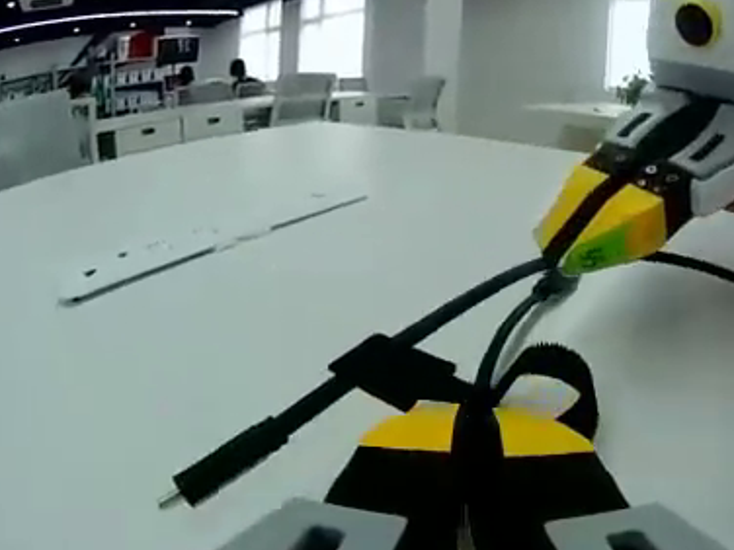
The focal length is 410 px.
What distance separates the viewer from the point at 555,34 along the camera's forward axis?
397.5 cm

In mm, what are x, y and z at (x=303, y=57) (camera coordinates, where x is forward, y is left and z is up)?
(6194, 1221, 3528)

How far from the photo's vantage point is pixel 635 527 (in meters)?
0.05

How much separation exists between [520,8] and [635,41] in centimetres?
158.5

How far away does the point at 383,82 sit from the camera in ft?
14.09

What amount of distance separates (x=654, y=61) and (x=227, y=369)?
270mm

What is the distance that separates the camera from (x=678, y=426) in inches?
4.69

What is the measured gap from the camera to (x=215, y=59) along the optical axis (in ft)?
21.32

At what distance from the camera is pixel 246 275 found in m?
0.27

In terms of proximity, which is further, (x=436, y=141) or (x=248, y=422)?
(x=436, y=141)

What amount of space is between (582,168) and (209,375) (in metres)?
0.20

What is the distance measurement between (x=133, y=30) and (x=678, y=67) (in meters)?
8.01

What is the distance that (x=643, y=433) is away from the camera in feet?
0.40

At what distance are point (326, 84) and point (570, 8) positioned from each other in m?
3.49

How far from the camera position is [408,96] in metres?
3.29

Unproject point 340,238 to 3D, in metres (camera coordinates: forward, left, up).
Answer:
(0.320, 0.021, 0.027)

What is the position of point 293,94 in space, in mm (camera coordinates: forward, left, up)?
(2366, 495, 1081)

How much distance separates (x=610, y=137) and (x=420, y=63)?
168.65 inches

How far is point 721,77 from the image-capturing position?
126 mm

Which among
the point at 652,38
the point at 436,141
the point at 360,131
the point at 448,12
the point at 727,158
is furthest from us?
the point at 448,12

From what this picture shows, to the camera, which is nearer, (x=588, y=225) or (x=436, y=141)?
(x=588, y=225)

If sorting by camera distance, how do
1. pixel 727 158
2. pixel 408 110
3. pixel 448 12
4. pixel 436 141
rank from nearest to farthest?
1. pixel 727 158
2. pixel 436 141
3. pixel 408 110
4. pixel 448 12
